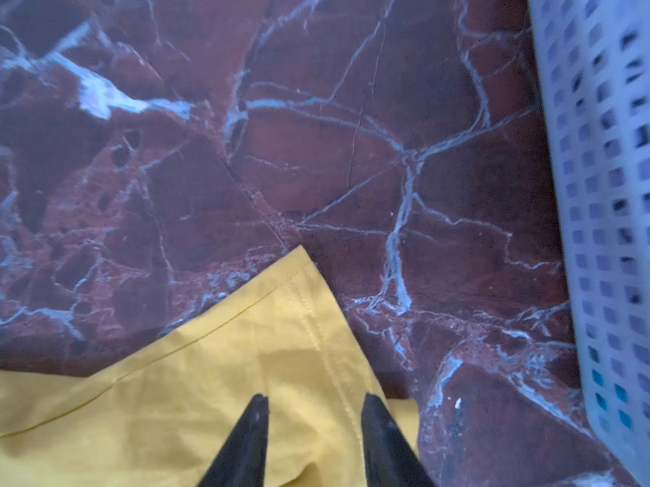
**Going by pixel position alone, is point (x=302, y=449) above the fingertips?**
No

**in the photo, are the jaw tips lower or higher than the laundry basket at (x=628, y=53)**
Lower

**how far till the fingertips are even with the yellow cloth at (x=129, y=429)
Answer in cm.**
2.7 cm

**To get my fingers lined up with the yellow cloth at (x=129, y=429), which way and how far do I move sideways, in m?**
Left: 0.090 m

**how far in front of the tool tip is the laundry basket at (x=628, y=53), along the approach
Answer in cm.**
5.3 cm

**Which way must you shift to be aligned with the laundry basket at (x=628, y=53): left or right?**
Right

